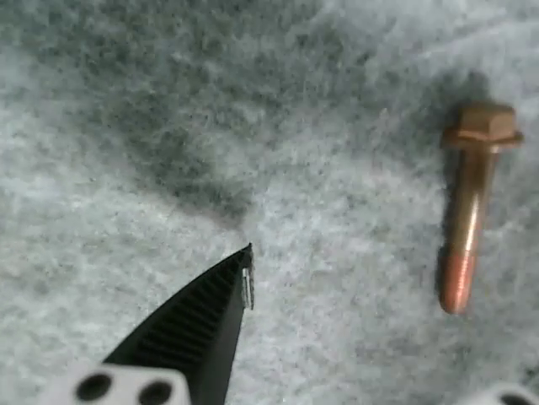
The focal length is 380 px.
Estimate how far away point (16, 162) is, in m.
0.121
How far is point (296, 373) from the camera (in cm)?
15.6
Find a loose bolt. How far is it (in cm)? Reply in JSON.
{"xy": [472, 220], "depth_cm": 12.4}
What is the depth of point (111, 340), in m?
0.150
